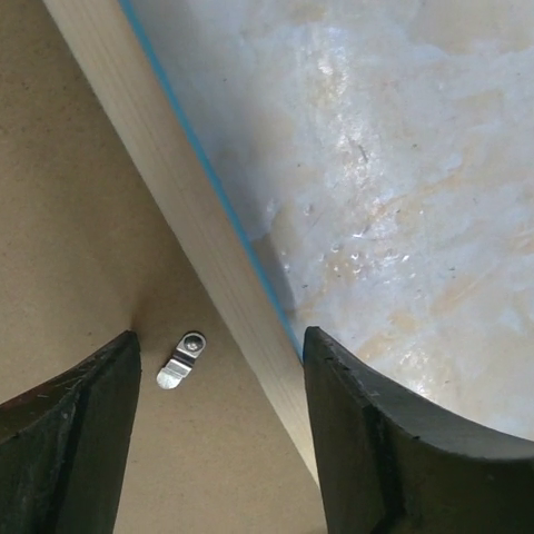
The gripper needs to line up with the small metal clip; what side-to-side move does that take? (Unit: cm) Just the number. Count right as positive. -0.9
